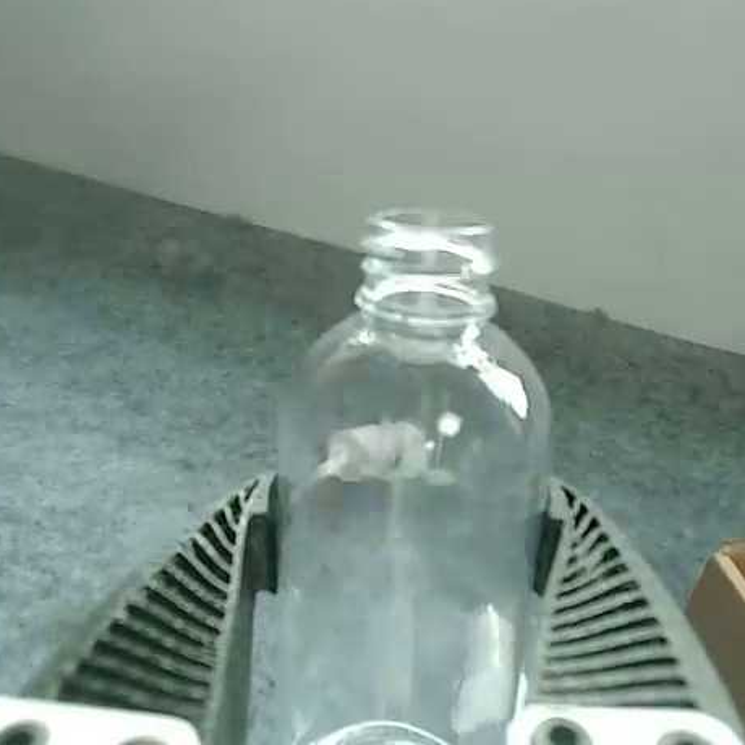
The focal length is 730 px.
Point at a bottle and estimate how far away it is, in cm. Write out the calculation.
Location: (413, 412)
Opposite edges: (280, 477), (545, 479)
Size in pixels = √((545 - 280)² + (479 - 477)²) = 265 px
Real size ≈ 4.1 cm
Depth = focal length × real size / size in pixels = 730 × 4.1 / 265 = 11.3 cm
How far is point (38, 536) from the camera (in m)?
0.25
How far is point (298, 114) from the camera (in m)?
0.46
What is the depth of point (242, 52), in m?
0.45
